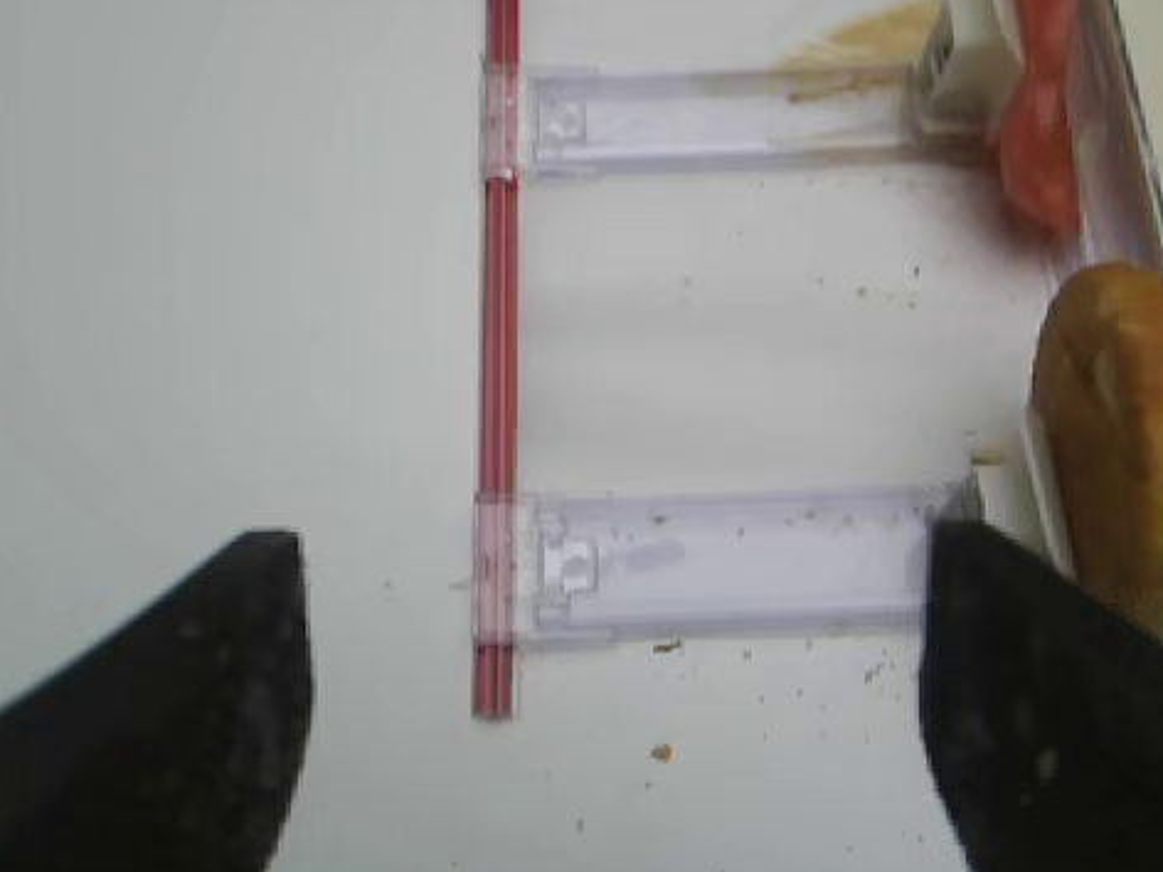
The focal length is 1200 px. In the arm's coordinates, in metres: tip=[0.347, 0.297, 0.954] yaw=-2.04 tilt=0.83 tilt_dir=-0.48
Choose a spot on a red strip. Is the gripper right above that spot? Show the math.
Red strip: at (498, 333)
Spot straight below the gripper: (602, 795)
Offset right in the image ~ -0.029 m
Offset up in the image ~ 0.126 m
Image right, in the arm's axes = (cos(yaw), sin(yaw)) = (cos(-2.04), sin(-2.04)) = (-0.452, -0.892)
Image up, in the arm's axes = (-sin(yaw), cos(yaw)) = (0.892, -0.452)
Move = offset right * image right + offset up * image up = -0.029 * (-0.452, -0.892) + 0.126 * (0.892, -0.452) = (0.126, -0.031) m
Goal = tip + move = (0.347, 0.297) + (0.126, -0.031) = (0.473, 0.266) m
Distance to move = sqrt(0.126**2 + (-0.031)**2) = 0.130 m
Lined up (within 0.02 m)? 0.130 >= 0.02, so no
